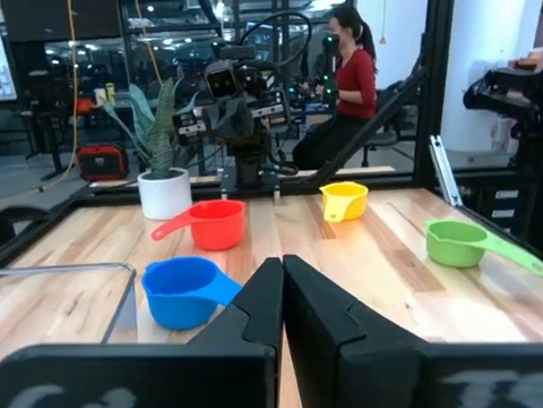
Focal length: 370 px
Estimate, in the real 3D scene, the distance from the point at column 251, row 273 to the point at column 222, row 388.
45 centimetres
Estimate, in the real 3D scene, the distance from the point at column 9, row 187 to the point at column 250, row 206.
420 centimetres
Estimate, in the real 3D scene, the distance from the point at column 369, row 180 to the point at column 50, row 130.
420 centimetres
